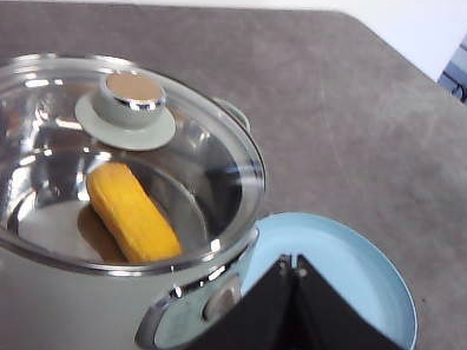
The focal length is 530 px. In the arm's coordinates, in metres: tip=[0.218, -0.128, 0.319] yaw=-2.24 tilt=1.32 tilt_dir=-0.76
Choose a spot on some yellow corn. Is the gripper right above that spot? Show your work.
Yellow corn: at (132, 210)
Spot straight below the gripper: below the image
Error right in the image ≈ -0.059 m
Error up in the image ≈ 0.235 m
Image right, in the arm's axes = (cos(yaw), sin(yaw)) = (cos(-2.24), sin(-2.24)) = (-0.620, -0.784)
Image up, in the arm's axes = (-sin(yaw), cos(yaw)) = (0.784, -0.620)
Move = error right · image right + error up · image up = -0.059 · (-0.620, -0.784) + 0.235 · (0.784, -0.620) = (0.221, -0.099) m
Goal = tip + move = (0.218, -0.128) + (0.221, -0.099) = (0.439, -0.227) m
Distance to move = √(0.221² + (-0.099)²) = 0.242 m
Lined up (within 0.02 m)? 0.242 ≥ 0.02, so no
